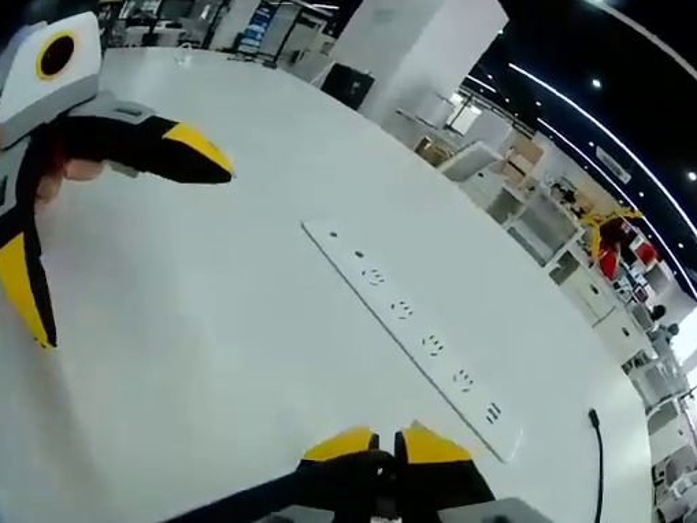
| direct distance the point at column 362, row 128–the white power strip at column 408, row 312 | 71.5 centimeters. |
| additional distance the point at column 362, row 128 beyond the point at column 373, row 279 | 53.6 centimeters. |
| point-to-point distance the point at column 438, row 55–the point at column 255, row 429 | 316.8 centimeters. |
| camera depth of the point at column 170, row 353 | 14.4 centimeters. |
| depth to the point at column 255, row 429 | 13.6 centimeters. |
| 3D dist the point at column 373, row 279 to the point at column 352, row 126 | 63.8 centimeters. |
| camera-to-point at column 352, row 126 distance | 77.1 centimeters. |
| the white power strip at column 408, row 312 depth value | 26.5 centimeters. |
